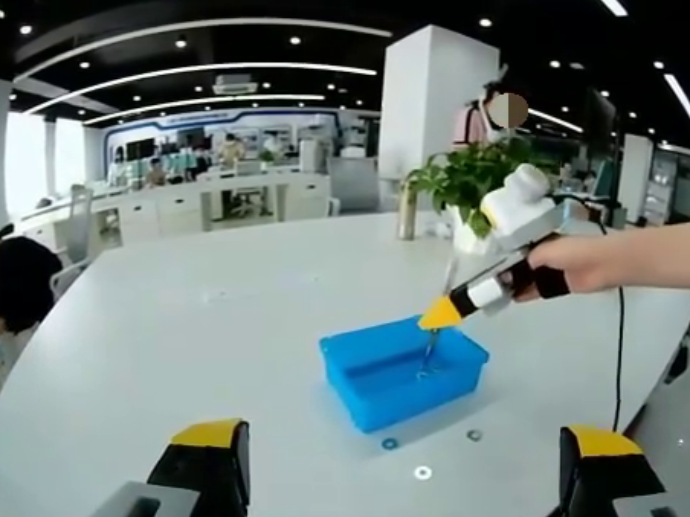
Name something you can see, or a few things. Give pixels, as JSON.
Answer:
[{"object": "blue container", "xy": [386, 386]}]

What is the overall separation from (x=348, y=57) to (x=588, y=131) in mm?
3779

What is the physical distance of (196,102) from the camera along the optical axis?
4.833 m

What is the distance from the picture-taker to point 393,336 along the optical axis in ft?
1.343

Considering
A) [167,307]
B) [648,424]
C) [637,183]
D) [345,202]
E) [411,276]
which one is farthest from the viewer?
[637,183]

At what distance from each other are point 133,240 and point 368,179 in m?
2.160

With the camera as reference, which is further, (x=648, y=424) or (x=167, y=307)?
(x=167, y=307)

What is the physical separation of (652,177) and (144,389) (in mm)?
7138

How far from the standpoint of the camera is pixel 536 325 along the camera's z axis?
473mm

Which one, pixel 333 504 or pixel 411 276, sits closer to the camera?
pixel 333 504

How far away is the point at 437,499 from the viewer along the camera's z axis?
0.214m

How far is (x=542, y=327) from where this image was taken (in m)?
0.468

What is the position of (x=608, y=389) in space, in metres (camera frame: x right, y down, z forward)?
(0.344, 0.178, 0.297)

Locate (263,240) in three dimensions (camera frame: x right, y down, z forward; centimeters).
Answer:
(-25.8, -5.7, 98.9)

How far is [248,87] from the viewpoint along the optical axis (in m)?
4.690

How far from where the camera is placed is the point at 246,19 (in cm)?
276.1

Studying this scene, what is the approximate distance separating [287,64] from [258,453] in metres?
5.164

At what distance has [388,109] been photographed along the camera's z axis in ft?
11.131
